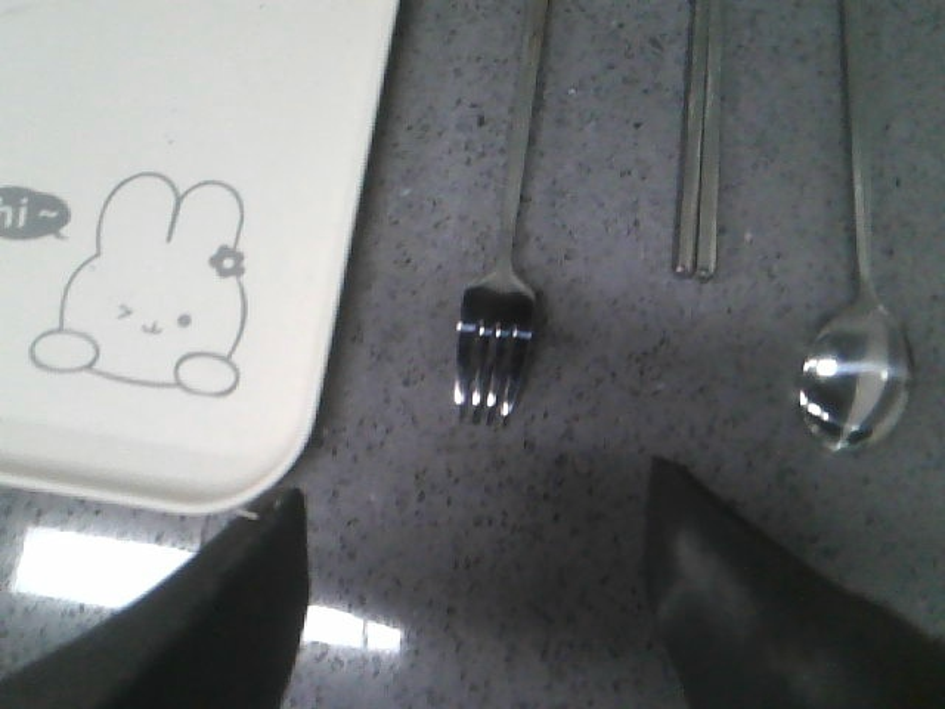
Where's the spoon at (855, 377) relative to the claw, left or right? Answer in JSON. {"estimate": "right"}
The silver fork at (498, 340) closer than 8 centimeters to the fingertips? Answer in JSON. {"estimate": false}
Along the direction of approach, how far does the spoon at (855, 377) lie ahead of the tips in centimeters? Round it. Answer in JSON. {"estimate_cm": 13}
